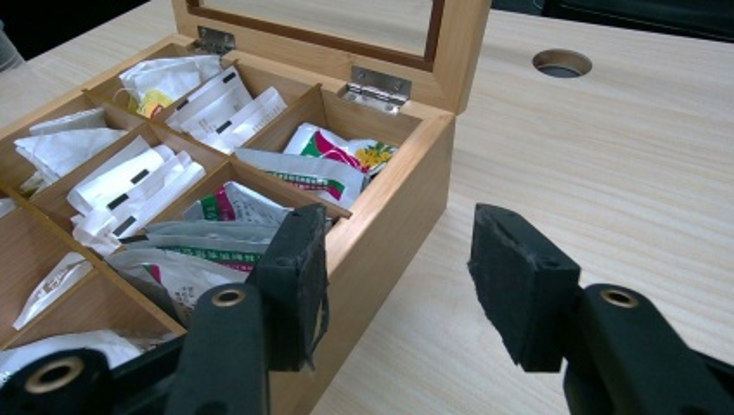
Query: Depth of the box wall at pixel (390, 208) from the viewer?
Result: Looks like 6.4 inches.
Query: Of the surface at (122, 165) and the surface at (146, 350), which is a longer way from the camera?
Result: The surface at (122, 165), it's more distant.
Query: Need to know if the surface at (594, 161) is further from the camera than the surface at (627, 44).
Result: Nope.
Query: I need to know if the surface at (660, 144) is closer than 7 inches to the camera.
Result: Nope.
